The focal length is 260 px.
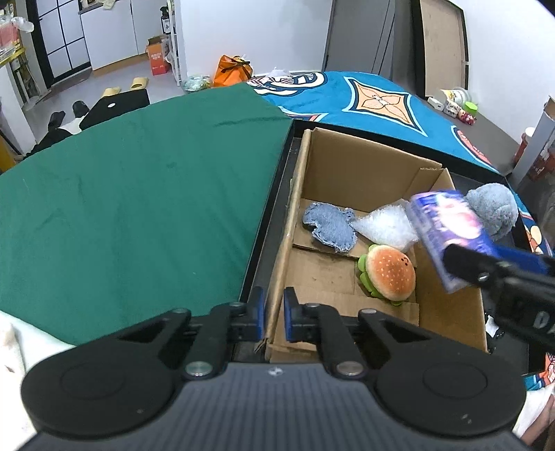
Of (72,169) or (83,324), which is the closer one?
(83,324)

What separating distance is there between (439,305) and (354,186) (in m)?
0.141

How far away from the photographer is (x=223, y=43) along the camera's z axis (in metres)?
1.041

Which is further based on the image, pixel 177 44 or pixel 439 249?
pixel 177 44

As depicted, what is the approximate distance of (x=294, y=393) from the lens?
0.166 feet

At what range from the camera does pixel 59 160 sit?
1.091 feet

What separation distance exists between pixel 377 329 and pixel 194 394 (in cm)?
6.1

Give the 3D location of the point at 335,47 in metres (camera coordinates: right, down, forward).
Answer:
(0.366, -1.093, 1.224)

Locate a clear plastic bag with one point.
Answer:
[385, 227]

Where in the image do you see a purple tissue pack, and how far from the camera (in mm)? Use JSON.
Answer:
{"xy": [447, 232], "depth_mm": 126}

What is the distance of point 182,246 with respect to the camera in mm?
255

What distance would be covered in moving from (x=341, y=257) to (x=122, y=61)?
8.215 feet

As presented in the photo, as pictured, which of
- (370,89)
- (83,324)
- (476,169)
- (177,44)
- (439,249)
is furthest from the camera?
(177,44)

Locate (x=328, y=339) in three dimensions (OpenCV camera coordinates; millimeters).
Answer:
(17, 34, 74)

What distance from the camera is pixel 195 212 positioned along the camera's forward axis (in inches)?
11.10

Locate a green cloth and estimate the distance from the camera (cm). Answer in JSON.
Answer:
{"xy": [139, 187], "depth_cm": 30.2}

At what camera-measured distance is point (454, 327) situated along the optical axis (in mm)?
147

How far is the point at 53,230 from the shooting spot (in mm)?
256

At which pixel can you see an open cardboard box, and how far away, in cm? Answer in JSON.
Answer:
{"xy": [368, 167], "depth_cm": 22.9}

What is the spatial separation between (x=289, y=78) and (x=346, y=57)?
1.016 metres

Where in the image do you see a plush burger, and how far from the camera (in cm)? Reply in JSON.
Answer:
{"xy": [390, 271], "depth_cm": 20.2}

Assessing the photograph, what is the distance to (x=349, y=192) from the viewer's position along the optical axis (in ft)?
0.838
